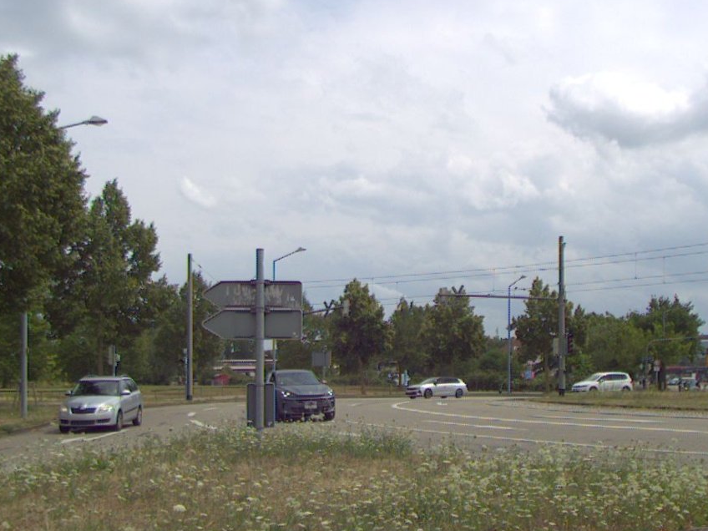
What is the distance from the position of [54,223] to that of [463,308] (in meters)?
50.7

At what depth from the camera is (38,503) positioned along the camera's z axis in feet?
25.3

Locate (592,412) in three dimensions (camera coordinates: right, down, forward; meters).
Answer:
(6.88, 4.10, 23.80)

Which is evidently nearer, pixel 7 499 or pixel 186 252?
pixel 7 499

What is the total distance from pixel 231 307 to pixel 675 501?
28.8ft

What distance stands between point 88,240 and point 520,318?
150ft

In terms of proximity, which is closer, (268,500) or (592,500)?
(592,500)

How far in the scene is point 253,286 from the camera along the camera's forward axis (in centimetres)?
1423

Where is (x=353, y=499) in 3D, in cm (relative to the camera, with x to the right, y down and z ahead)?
(0, 202, 721)

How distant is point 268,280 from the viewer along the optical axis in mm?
14496

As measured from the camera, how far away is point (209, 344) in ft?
216

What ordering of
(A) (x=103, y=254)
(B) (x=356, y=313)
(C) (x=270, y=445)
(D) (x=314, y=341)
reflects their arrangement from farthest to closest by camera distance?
1. (D) (x=314, y=341)
2. (B) (x=356, y=313)
3. (A) (x=103, y=254)
4. (C) (x=270, y=445)

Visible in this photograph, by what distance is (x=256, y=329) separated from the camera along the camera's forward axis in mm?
14225

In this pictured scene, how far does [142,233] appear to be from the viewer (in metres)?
42.5

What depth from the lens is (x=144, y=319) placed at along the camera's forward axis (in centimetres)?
4414

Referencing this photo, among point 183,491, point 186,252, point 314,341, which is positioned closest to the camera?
point 183,491

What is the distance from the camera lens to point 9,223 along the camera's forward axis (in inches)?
848

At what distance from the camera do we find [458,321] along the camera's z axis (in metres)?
72.6

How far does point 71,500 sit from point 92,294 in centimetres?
3334

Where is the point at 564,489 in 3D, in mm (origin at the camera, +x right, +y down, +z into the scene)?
(2118, 2167, 8168)

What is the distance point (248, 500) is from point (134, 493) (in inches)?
53.4

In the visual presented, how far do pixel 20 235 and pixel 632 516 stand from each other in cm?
1961

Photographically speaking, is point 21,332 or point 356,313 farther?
point 356,313
